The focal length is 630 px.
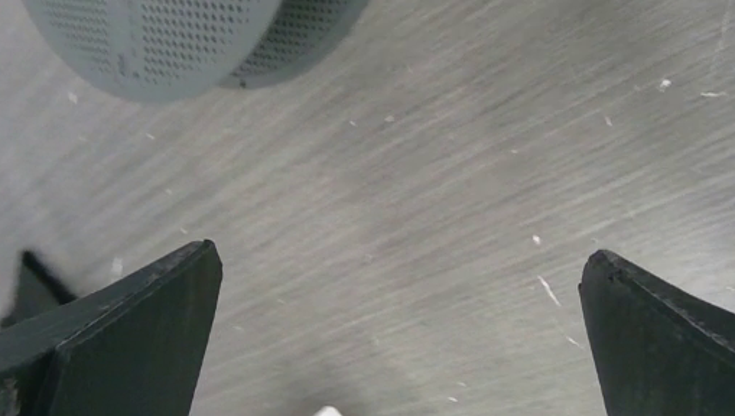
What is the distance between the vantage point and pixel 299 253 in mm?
360

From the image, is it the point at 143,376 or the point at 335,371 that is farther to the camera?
the point at 335,371

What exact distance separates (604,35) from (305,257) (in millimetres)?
199

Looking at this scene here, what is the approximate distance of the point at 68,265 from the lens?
1.596 ft

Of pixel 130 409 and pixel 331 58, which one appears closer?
pixel 130 409

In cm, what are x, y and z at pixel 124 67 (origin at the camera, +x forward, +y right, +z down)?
(30.0, -11.4, -6.7)

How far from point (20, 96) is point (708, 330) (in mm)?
490

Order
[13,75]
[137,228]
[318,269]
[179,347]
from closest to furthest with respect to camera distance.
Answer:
[179,347], [318,269], [137,228], [13,75]

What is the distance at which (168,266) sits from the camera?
0.429 feet

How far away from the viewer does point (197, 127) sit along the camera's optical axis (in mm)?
378

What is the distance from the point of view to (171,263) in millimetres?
132

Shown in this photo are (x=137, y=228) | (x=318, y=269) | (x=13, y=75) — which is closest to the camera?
(x=318, y=269)

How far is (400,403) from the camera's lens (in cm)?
35.0

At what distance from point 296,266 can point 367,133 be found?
3.74 inches

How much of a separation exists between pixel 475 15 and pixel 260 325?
0.751 ft

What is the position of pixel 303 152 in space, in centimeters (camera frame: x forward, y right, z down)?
(34.0, -3.3, -3.0)

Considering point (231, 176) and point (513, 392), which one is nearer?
point (513, 392)

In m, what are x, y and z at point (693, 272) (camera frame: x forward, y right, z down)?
(0.249, 0.135, 0.027)

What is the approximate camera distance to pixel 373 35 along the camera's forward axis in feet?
0.983

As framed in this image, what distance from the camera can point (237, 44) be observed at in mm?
260

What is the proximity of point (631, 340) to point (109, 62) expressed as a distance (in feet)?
0.899

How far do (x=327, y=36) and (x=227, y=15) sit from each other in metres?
0.066

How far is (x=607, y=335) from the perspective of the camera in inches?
5.10
